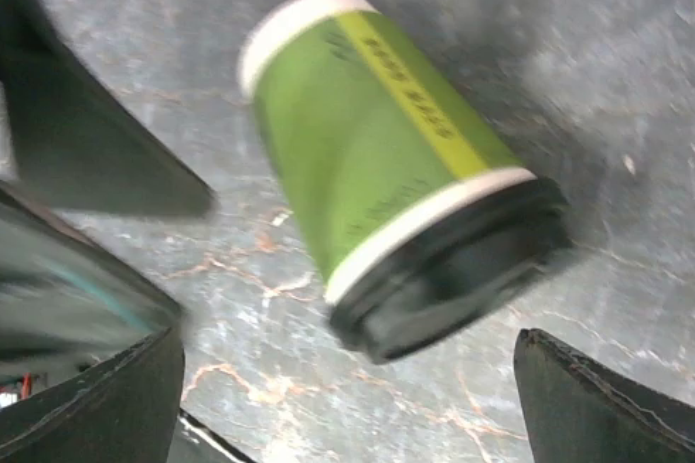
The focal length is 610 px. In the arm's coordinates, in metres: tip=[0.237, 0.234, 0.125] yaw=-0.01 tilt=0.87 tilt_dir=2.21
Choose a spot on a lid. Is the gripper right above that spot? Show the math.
Lid: pixel (470, 262)
Where the gripper would land: (409, 312)
Error right in the picture ~ 0.014 m
Error up in the picture ~ 0.015 m
Picture right, in the arm's axes = (cos(yaw), sin(yaw)) = (cos(-0.01), sin(-0.01)) = (1.000, -0.010)
Picture up, in the arm's axes = (-sin(yaw), cos(yaw)) = (0.010, 1.000)
Move = error right * picture right + error up * picture up = 0.014 * (1.000, -0.010) + 0.015 * (0.010, 1.000) = (0.014, 0.015) m
Goal = tip + move = (0.237, 0.234) + (0.014, 0.015) = (0.251, 0.249) m
Distance to move = sqrt(0.014**2 + 0.015**2) = 0.021 m
Lined up (within 0.02 m)? 0.021 >= 0.02, so no
